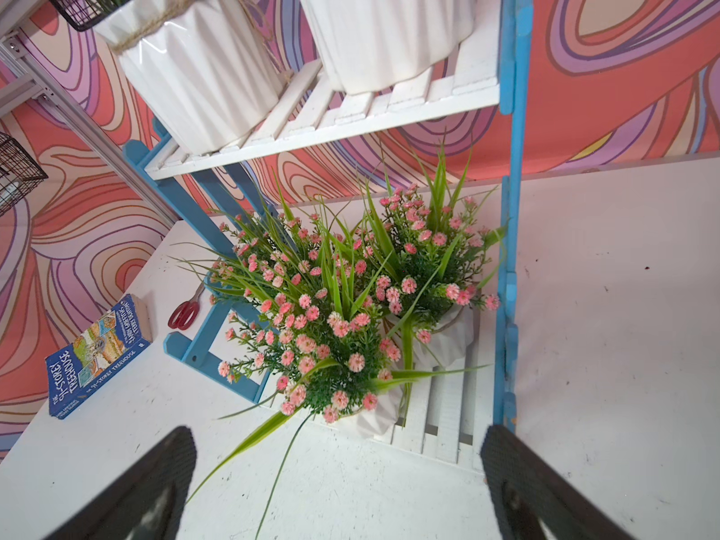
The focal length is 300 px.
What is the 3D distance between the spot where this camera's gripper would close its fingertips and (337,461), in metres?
0.281

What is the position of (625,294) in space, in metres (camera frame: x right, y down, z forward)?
(0.278, 0.024, 0.337)

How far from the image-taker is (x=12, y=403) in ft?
1.847

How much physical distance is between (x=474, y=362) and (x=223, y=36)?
343mm

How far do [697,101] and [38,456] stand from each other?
3.549 ft

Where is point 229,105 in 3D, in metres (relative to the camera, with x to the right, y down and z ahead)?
(-0.089, -0.103, 0.199)

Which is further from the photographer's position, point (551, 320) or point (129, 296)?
point (129, 296)

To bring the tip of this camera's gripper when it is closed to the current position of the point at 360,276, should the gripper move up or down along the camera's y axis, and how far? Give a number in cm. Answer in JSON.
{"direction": "up", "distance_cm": 4.5}

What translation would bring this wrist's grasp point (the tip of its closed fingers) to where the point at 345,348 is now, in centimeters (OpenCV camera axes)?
(-0.6, 0.3, 12.9)

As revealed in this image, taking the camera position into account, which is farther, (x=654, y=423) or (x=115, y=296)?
(x=115, y=296)

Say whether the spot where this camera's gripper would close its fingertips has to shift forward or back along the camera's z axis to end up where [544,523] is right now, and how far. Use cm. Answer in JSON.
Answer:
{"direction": "back", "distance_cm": 2.3}

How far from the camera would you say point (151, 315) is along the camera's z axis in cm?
60.9

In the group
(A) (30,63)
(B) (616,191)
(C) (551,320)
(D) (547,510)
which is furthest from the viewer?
(A) (30,63)

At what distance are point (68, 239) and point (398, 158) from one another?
745 mm

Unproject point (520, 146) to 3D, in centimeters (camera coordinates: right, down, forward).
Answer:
(8.0, -5.8, 15.8)

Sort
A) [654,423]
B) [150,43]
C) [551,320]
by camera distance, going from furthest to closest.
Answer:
1. [551,320]
2. [654,423]
3. [150,43]

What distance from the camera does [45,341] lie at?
23.97 inches

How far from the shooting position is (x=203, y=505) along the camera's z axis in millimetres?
352

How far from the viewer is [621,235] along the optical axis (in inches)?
14.75

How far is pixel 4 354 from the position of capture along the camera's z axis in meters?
0.552

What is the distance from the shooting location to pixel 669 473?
0.827 ft

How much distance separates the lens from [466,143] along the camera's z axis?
501 mm

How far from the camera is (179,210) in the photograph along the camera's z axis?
0.970ft

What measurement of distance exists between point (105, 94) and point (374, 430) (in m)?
0.811

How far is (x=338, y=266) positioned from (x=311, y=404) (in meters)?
0.100

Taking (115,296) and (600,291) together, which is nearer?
(600,291)

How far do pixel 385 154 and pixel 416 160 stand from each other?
0.183 feet
